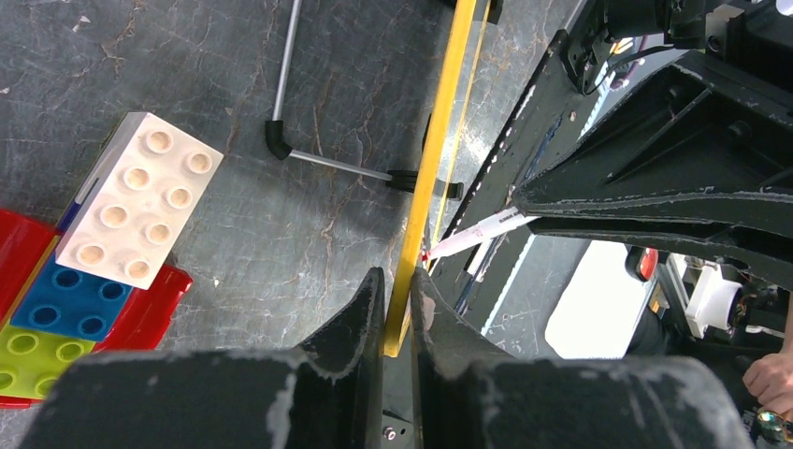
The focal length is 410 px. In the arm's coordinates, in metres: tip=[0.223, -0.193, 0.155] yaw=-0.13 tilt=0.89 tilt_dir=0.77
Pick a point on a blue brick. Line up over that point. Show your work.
Blue brick: at (73, 303)
Where the gripper would land: (260, 214)
Gap right in the image ≈ -0.098 m
Gap up in the image ≈ -0.014 m
Image right, in the arm's axes = (cos(yaw), sin(yaw)) = (cos(-0.13), sin(-0.13)) = (0.992, -0.130)
Image up, in the arm's axes = (-sin(yaw), cos(yaw)) = (0.130, 0.992)
Move = gap right * image right + gap up * image up = -0.098 * (0.992, -0.130) + (-0.014) * (0.130, 0.992) = (-0.099, -0.001) m
New position = tip + move = (0.223, -0.193) + (-0.099, -0.001) = (0.124, -0.194) m
Length of the move = sqrt((-0.099)^2 + (-0.001)^2) = 0.099 m
Already lined up (within 0.02 m)? 0.099 >= 0.02, so no
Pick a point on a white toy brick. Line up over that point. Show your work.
White toy brick: at (155, 173)
Where the gripper would land: (260, 214)
Gap right in the image ≈ -0.064 m
Gap up in the image ≈ 0.038 m
Image right, in the arm's axes = (cos(yaw), sin(yaw)) = (cos(-0.13), sin(-0.13)) = (0.992, -0.130)
Image up, in the arm's axes = (-sin(yaw), cos(yaw)) = (0.130, 0.992)
Move = gap right * image right + gap up * image up = -0.064 * (0.992, -0.130) + 0.038 * (0.130, 0.992) = (-0.059, 0.046) m
New position = tip + move = (0.223, -0.193) + (-0.059, 0.046) = (0.164, -0.147) m
Length of the move = sqrt((-0.059)^2 + 0.046^2) = 0.075 m
Already lined up (within 0.02 m)? 0.075 >= 0.02, so no
